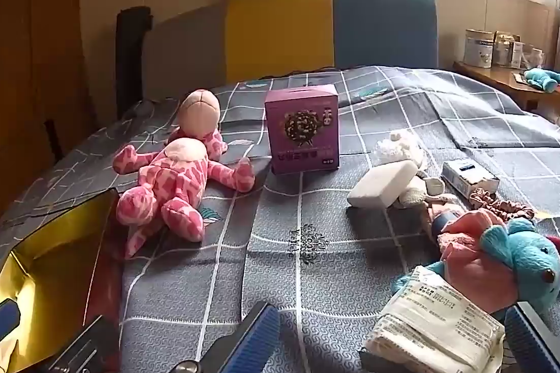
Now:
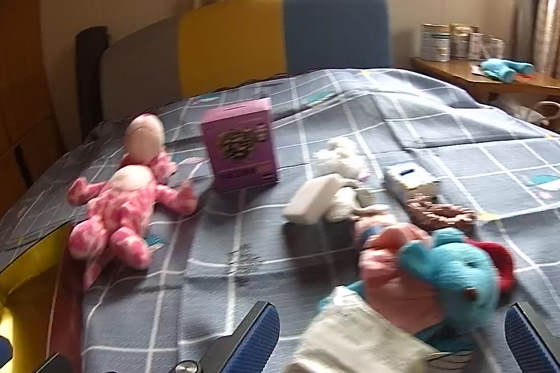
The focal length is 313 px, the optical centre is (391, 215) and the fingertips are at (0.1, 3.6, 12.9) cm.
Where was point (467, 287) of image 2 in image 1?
[546, 269]
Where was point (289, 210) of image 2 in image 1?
[359, 193]
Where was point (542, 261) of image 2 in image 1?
out of view
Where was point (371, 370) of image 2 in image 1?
[455, 345]
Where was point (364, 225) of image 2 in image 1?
[436, 211]
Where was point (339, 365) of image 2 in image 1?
[424, 340]
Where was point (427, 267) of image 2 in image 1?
[508, 250]
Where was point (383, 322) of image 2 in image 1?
[464, 301]
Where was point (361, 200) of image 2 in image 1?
[429, 189]
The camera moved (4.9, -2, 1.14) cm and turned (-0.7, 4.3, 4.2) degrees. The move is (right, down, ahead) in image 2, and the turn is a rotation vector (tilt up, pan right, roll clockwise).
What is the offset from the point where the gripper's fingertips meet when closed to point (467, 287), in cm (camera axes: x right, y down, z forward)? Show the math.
In image 1: (546, 269)
Lens distortion: too large to triangulate
Depth by eye ≈ 21.1 cm
Right of the camera ≈ 5.3 cm
Down from the camera ≈ 5.0 cm
From the fingertips = (right, down, depth) - fingertips = (5.3, 5.0, 21.1) - (0.1, 3.6, 12.9) = (5.2, 1.4, 8.2) cm
Between the fingers? no
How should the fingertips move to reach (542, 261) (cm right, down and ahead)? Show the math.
In image 1: out of view, so can't triangulate
Depth by eye ≈ 32.6 cm
Right of the camera ≈ 17.4 cm
Down from the camera ≈ 5.3 cm
From the fingertips = (right, down, depth) - fingertips = (17.4, 5.3, 32.6) - (0.1, 3.6, 12.9) = (17.3, 1.7, 19.7) cm
Between the fingers? no
